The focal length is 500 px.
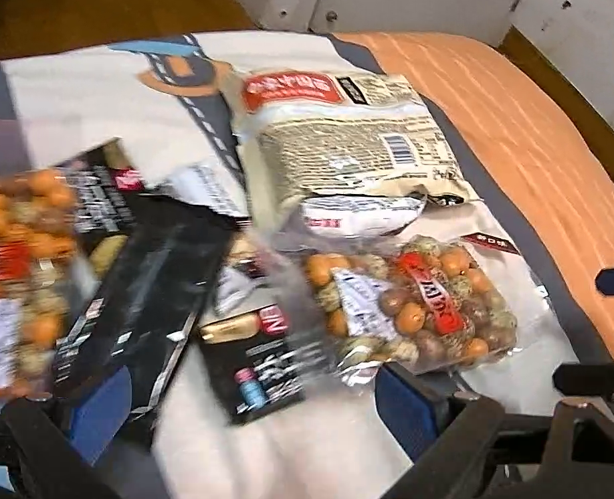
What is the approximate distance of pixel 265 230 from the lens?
31.2cm

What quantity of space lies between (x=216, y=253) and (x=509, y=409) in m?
0.201

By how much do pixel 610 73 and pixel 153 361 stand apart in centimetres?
176.9

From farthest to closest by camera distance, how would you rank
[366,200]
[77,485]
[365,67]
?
[365,67] > [366,200] > [77,485]

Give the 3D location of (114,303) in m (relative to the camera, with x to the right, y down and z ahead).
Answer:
(-0.093, 0.026, 0.229)

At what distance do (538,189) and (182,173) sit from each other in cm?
31.4

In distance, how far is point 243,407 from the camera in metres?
0.237

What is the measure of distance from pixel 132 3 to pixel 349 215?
1.289 meters

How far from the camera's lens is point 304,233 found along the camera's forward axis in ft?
0.916

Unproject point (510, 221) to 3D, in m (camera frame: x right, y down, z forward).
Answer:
(0.171, -0.024, 0.395)

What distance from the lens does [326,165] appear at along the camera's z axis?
0.320 meters

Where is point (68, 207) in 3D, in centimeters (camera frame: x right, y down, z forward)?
(-13.5, -2.5, 26.2)

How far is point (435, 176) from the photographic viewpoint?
1.116ft

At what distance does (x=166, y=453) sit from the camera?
0.227 m

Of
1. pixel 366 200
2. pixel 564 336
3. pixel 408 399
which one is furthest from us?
pixel 564 336

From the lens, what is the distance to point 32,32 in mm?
1068

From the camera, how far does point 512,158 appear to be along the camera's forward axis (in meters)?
0.446

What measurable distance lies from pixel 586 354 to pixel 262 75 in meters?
0.329

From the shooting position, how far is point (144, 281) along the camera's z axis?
0.237m

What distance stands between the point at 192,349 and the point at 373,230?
12.7 cm

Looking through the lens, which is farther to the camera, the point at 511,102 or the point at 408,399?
the point at 511,102

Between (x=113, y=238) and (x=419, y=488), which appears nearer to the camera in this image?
(x=419, y=488)

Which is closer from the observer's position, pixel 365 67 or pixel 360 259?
pixel 360 259
